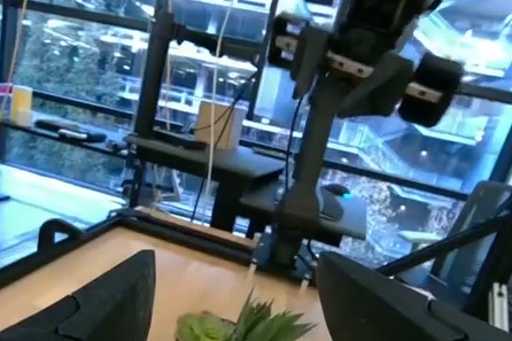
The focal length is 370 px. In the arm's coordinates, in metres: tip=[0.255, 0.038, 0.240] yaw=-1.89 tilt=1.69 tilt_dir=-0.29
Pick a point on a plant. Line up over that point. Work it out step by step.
Plant: at (235, 338)
Going straight down, the gripper lands: below the image
Error right in the image: about 0.061 m
Error up in the image: about 0.240 m
Image right, in the arm's axes = (cos(yaw), sin(yaw)) = (cos(-1.89), sin(-1.89)) = (-0.314, -0.949)
Image up, in the arm's axes = (-sin(yaw), cos(yaw)) = (0.949, -0.314)
Move = error right * image right + error up * image up = 0.061 * (-0.314, -0.949) + 0.240 * (0.949, -0.314) = (0.209, -0.133) m
Target = tip + move = (0.255, 0.038) + (0.209, -0.133) = (0.464, -0.095) m
Distance to move = sqrt(0.209^2 + (-0.133)^2) = 0.248 m
Lined up already (within 0.02 m)? 0.248 >= 0.02, so no
